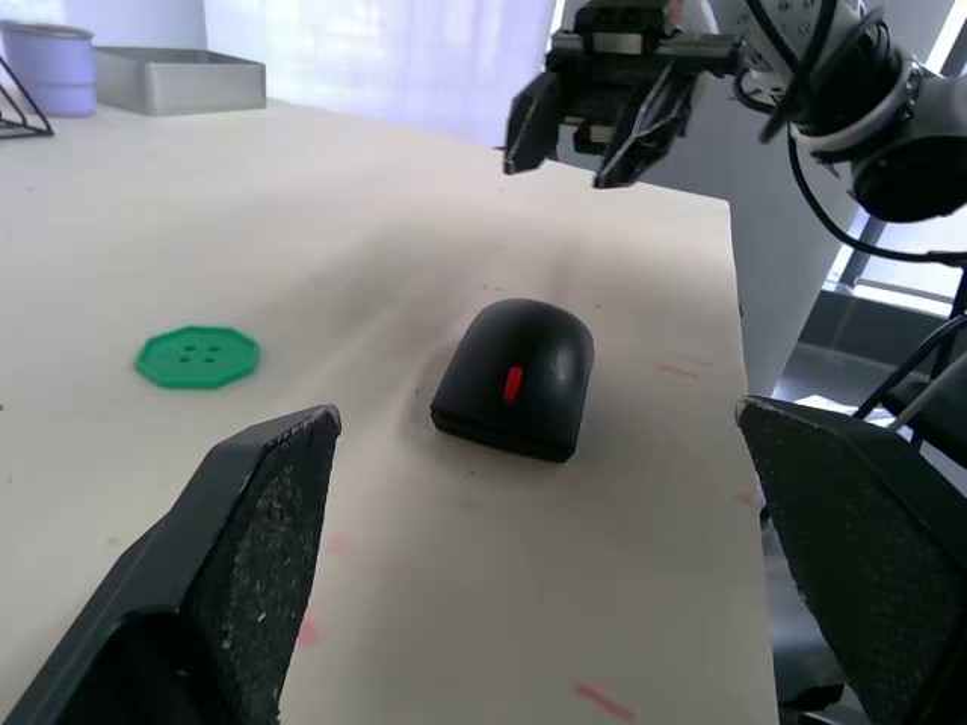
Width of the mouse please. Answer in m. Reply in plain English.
The breadth of the mouse is about 0.06 metres.
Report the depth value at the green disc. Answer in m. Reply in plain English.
Judging by eye, the green disc is 0.26 metres from the camera.
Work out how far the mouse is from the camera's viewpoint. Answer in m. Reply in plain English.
From the viewpoint of this photo, the mouse is 0.24 metres away.
